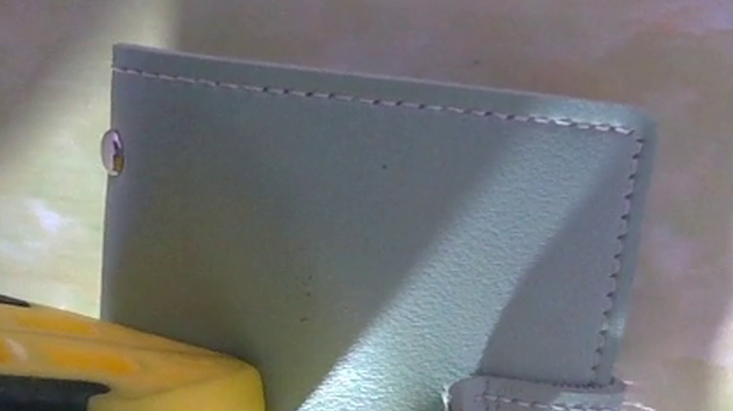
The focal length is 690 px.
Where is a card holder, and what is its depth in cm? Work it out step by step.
Position in the image: (410, 246)
Opposite edges: (103, 275), (620, 337)
Size in the image = sqrt((620 - 103)^2 + (337 - 275)^2) = 521 px
Real size ≈ 8.2 cm
Depth = focal length * real size / size in the image = 690 * 8.2 / 521 = 10.9 cm
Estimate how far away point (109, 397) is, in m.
0.068
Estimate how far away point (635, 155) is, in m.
0.102
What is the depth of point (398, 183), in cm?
10.2
